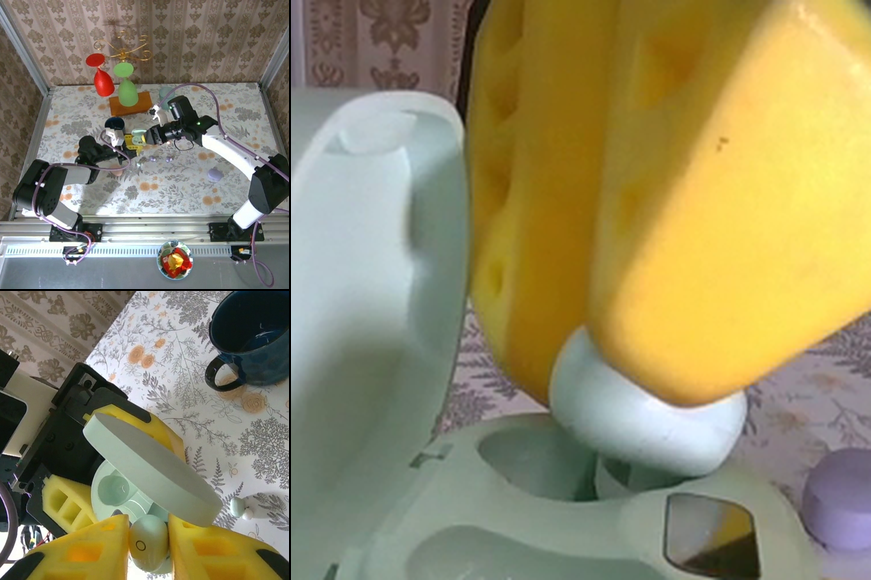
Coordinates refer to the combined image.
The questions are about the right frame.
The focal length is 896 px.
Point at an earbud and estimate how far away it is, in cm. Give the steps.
Pixel: (647, 416)
Endpoints: (552, 376), (733, 448)
Apparent span = √((733 - 552)² + (448 - 376)²) = 195 px
Real span ≈ 2.0 cm
Depth = focal length × real span / apparent span = 896 × 2.0 / 195 = 9.2 cm
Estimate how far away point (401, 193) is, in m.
0.086
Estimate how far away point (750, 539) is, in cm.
8.0
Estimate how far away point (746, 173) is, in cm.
7.5
